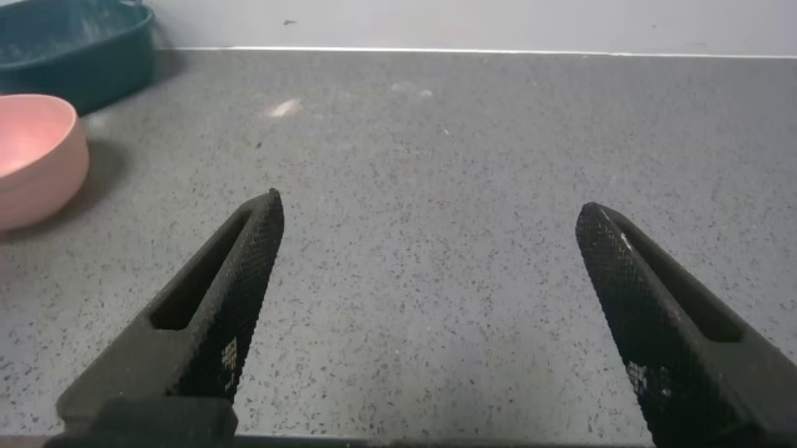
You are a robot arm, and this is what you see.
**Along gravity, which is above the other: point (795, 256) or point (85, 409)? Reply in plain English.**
It's point (85, 409).

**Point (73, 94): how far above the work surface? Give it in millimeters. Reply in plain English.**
Its height is 33 mm.

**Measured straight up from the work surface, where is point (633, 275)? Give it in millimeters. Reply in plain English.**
It's 179 mm up.

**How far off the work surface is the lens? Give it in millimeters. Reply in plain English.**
It's 252 mm up.

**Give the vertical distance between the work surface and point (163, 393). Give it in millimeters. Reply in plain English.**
It's 190 mm up.

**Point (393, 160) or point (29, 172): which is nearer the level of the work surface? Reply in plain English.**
It's point (393, 160).

